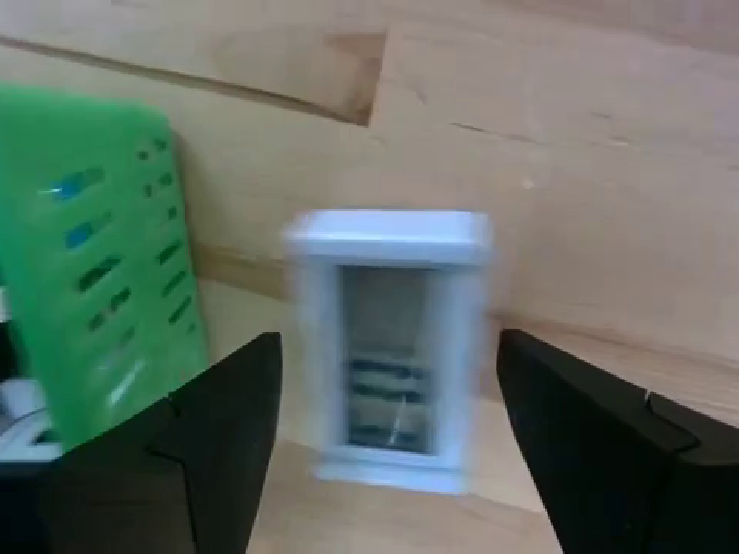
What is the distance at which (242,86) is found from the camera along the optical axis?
0.334 feet

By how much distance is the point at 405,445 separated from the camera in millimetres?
115

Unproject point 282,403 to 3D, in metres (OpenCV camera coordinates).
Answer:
(-0.024, 0.035, 0.138)

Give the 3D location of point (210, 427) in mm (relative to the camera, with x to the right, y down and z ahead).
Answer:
(-21, 20, 67)

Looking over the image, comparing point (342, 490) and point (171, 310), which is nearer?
point (171, 310)

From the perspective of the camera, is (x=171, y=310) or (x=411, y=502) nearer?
(x=171, y=310)

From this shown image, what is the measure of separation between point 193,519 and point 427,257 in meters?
0.055

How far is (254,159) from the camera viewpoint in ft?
0.355

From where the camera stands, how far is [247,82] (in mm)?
101

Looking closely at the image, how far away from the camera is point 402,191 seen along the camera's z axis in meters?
0.106

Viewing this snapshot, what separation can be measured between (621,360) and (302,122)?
3.48 inches

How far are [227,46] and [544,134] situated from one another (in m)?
0.065

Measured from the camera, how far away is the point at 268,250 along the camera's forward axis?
117 millimetres

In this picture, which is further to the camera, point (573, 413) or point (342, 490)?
point (342, 490)

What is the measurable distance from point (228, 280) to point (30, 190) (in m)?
0.061

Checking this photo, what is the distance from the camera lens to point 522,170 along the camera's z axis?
0.101 meters

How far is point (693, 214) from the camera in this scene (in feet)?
0.326
